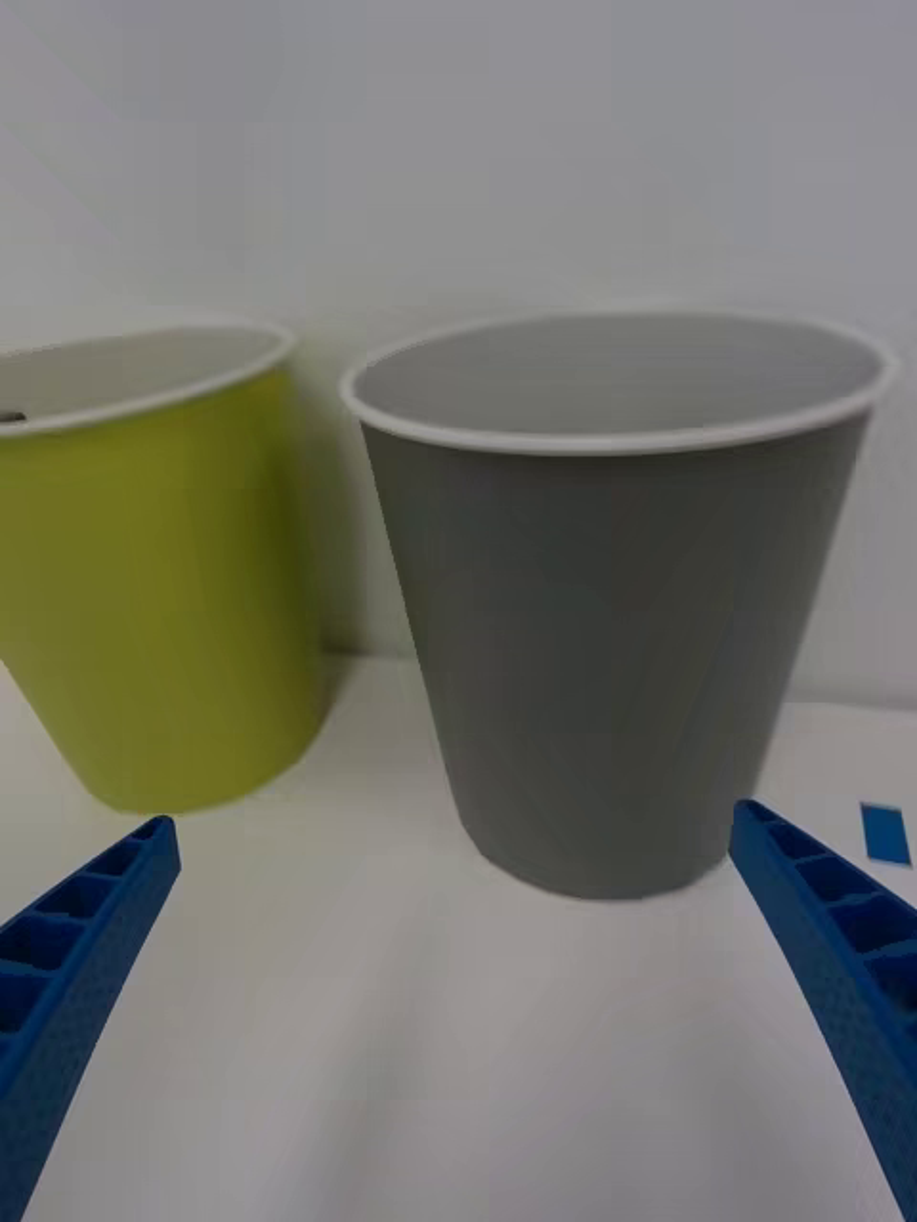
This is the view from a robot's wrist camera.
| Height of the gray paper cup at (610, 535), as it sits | 235 millimetres |
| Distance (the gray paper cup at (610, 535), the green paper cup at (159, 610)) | 219 millimetres |
